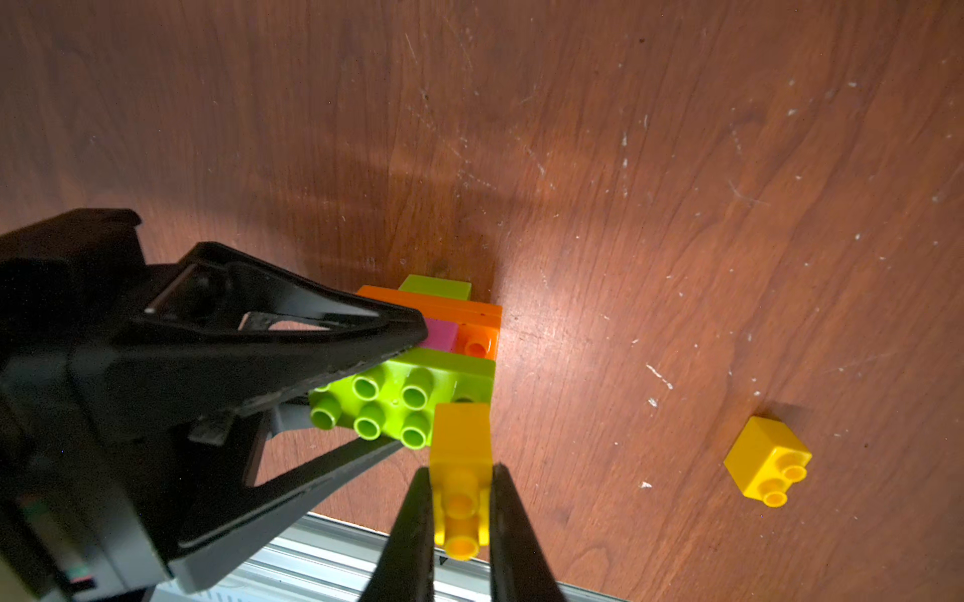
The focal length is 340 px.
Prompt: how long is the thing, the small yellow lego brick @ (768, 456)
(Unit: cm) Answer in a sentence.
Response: Physically, the small yellow lego brick @ (768, 456) is about 3.6 cm in length.

